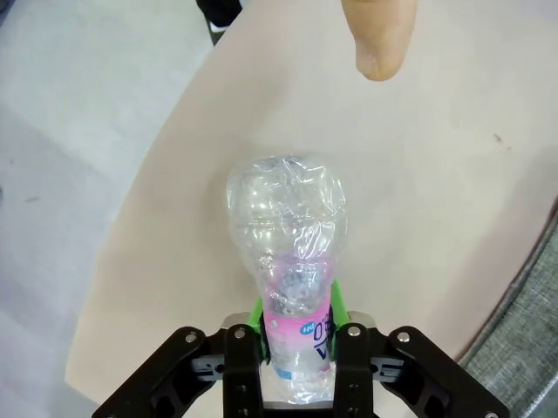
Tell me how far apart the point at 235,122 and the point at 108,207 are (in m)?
1.04

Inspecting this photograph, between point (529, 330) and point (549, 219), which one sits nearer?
point (529, 330)

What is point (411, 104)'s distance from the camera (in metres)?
0.16

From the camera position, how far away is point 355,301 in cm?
18.4

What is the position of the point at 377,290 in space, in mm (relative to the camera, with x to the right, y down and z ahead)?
(57, 46, 184)

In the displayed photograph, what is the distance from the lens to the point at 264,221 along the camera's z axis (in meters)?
0.11

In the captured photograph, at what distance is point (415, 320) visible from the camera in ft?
0.64

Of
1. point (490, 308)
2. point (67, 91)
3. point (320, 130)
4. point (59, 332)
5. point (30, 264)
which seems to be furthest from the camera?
point (59, 332)

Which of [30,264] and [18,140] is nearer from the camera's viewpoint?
[18,140]

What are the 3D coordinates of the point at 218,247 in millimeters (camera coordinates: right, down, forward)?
(-34, 18, 164)

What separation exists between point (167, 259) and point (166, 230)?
17 millimetres

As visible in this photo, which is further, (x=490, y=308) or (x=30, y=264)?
(x=30, y=264)

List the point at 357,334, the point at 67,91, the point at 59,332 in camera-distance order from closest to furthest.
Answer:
the point at 357,334 < the point at 67,91 < the point at 59,332

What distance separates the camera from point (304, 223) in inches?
4.14

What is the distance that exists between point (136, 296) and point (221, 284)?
0.05 m

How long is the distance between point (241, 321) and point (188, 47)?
1.02 metres

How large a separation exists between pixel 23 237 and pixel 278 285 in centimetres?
137.2

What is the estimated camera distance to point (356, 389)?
0.08 meters

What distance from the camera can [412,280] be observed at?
187 millimetres

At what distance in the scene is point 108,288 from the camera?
0.530 feet

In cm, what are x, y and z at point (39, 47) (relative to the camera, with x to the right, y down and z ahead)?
(-91.6, -62.9, 80.7)

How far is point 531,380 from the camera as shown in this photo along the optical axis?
0.15 m

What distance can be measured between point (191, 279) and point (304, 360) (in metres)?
0.08
